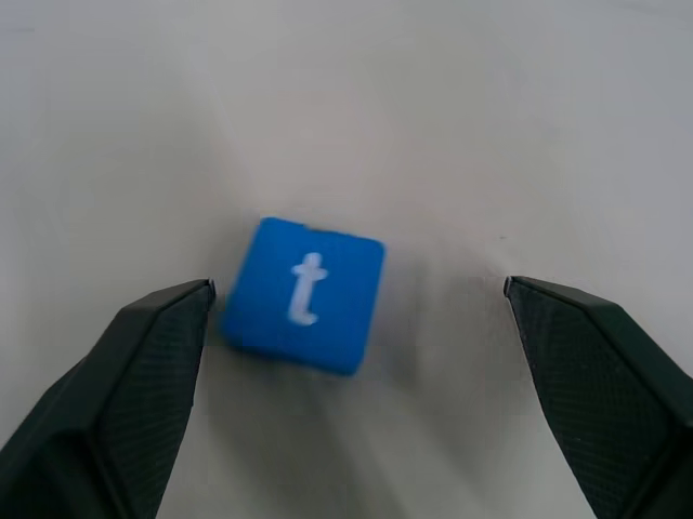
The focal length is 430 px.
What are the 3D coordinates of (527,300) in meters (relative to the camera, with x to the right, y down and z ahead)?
(0.040, 0.009, 0.091)

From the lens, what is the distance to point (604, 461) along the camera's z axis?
6.7 cm

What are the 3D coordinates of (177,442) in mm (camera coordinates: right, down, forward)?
(-31, 34, 79)

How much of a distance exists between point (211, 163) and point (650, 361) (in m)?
0.109

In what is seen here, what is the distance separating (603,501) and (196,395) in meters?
0.078

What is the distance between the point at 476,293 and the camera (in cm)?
10.7

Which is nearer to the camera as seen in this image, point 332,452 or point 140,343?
point 140,343

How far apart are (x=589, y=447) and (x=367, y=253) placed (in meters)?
0.055

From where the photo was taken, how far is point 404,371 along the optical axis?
0.321ft

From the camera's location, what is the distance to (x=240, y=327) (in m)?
0.090

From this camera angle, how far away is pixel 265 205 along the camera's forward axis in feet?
0.381

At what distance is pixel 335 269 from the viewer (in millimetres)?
95

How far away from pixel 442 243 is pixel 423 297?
0.053 ft

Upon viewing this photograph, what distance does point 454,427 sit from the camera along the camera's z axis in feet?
0.303

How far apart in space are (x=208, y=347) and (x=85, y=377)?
41 millimetres

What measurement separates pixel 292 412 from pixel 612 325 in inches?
2.53

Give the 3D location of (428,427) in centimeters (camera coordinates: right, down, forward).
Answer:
(1.9, 3.7, 9.2)

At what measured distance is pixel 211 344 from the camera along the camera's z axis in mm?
100

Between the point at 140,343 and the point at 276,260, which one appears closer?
the point at 140,343

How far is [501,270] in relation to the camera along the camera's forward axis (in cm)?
10.9

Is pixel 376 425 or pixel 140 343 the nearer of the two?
pixel 140 343
